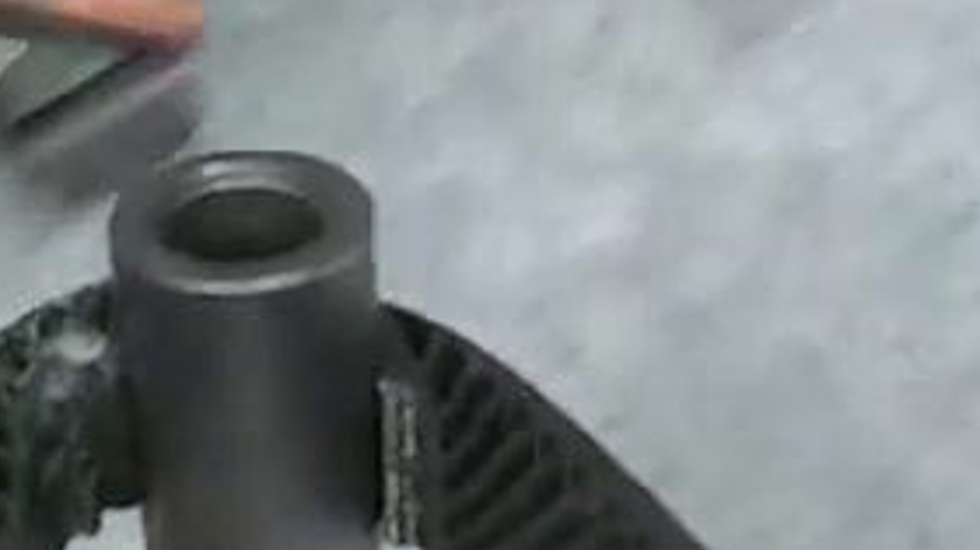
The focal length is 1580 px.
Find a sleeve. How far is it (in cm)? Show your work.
Position in the image: (250, 471)
Edge pixels: (136, 426), (375, 390)
Apparent span = √((375 − 136)² + (426 − 390)²) = 242 px
Physical span ≈ 1.8 cm
Depth = focal length × physical span ÷ apparent span = 1580 × 1.8 ÷ 242 = 11.8 cm
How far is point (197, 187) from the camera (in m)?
0.127
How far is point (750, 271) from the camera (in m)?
0.333
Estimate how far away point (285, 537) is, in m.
0.123
